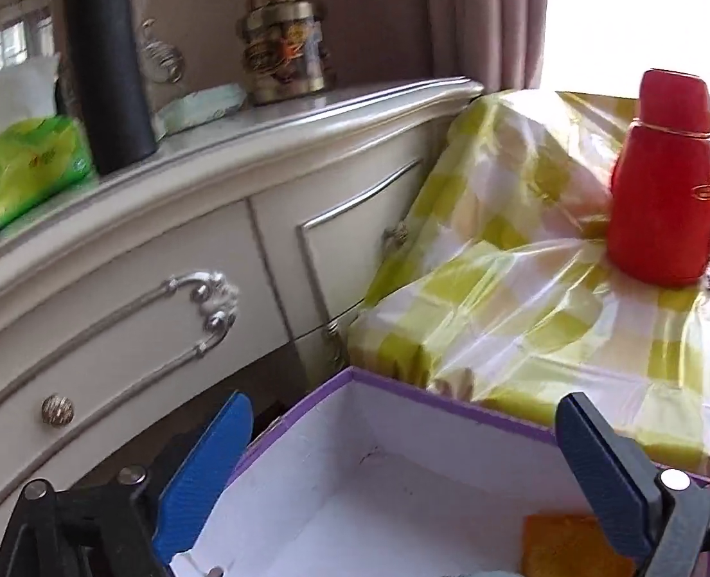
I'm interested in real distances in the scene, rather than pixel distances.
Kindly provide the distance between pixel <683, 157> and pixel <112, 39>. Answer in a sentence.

Measured point to point, pixel <683, 157> and pixel <112, 39> are 52.5 cm apart.

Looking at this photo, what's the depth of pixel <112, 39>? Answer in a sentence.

The camera is separated from pixel <112, 39> by 22.5 cm.

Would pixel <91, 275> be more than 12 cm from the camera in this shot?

Yep

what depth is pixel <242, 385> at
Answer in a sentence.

The camera sees pixel <242, 385> at a depth of 36.8 cm.

